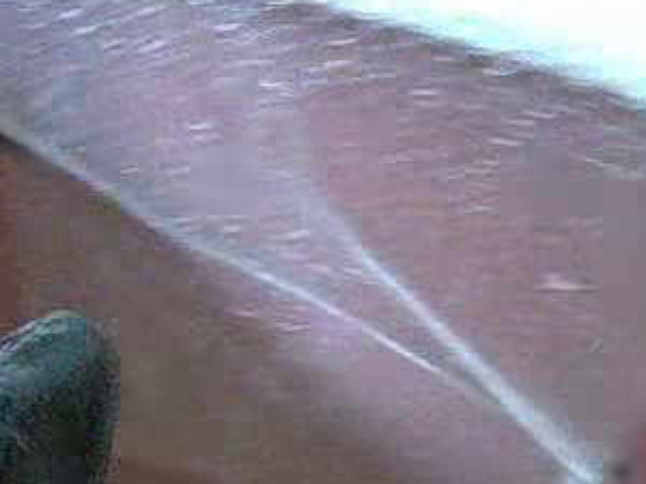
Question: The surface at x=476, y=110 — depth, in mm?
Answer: ~373mm.

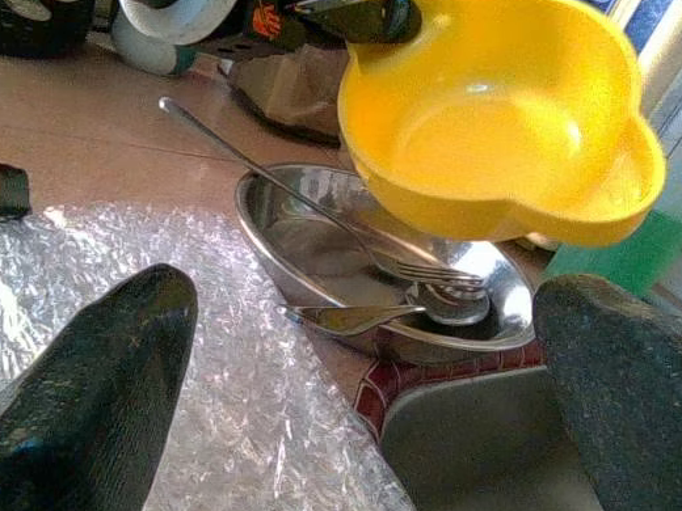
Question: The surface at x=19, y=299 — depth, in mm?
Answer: ~161mm.

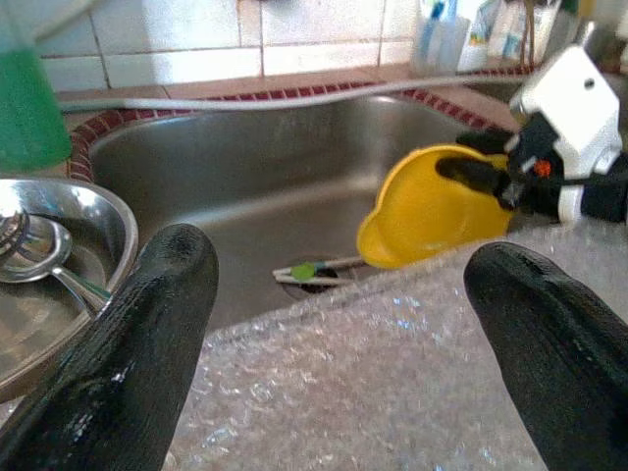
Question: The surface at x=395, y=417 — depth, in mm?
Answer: ~145mm.

